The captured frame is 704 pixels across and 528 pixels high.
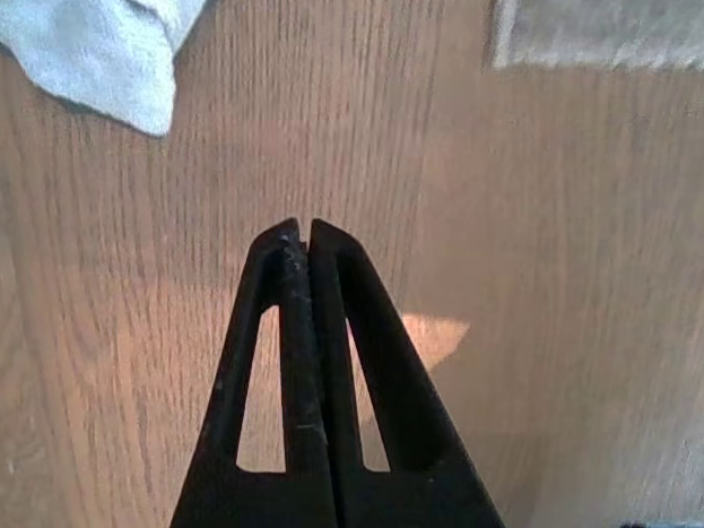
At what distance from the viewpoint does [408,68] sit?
426 mm

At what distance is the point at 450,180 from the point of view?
18.25 inches

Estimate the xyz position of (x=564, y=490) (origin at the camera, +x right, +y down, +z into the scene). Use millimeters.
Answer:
(165, 180, 609)

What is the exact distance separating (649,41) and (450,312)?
0.198 m

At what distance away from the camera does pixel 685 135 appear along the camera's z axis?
0.473 meters

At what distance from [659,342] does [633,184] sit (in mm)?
129

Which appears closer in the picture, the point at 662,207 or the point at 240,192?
the point at 240,192

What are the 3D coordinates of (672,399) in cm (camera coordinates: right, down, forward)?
(23.2, 10.1, 57.7)

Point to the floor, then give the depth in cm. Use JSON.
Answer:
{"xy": [50, 319], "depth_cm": 46.7}

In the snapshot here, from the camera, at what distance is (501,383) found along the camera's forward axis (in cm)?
54.8

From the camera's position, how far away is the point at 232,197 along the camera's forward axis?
1.463ft

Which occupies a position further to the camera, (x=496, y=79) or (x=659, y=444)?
(x=659, y=444)

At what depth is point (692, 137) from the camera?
47.5 cm

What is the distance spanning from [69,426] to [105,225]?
0.169 metres

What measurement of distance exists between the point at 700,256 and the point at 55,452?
18.46 inches

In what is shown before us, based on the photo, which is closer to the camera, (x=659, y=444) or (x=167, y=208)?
(x=167, y=208)

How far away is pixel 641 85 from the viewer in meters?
0.453

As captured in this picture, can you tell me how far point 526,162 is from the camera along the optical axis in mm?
466
